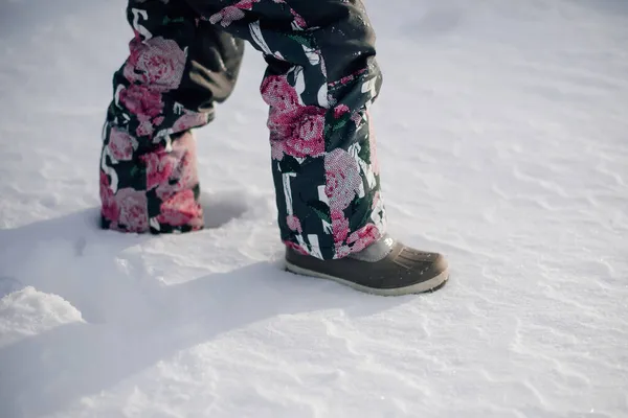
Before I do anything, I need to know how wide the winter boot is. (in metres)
0.09 meters
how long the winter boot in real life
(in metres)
0.27 meters
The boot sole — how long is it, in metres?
0.27 meters
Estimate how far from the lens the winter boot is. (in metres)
1.81 meters
